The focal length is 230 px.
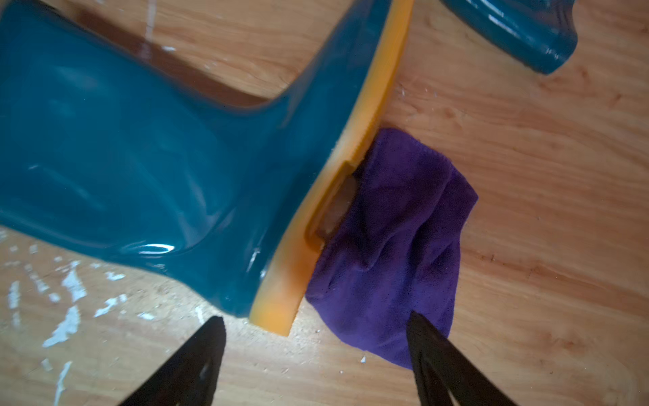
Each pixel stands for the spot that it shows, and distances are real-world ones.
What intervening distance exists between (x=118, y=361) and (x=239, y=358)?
0.332 feet

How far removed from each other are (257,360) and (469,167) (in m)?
0.252

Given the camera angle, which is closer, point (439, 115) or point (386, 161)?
point (386, 161)

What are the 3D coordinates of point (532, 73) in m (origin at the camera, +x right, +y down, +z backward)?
(0.205, -0.114, -0.218)

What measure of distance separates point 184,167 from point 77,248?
0.331ft

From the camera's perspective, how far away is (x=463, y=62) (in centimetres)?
21.5

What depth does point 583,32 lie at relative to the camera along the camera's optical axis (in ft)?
0.730

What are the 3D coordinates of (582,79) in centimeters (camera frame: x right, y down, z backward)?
(25.7, -11.0, -22.1)

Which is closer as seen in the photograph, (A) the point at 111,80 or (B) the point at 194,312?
(A) the point at 111,80

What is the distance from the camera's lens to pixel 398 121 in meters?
0.210

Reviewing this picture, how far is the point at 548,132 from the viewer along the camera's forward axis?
0.217 meters

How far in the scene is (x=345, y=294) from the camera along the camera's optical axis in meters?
0.182

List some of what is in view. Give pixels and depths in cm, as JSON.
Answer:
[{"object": "crumpled purple cloth", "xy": [393, 246], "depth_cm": 18.0}]

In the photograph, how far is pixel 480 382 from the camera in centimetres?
6.0

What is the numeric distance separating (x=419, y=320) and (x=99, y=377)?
0.265 meters

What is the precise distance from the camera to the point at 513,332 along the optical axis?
0.692 feet

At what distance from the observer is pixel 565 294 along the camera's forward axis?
214 millimetres
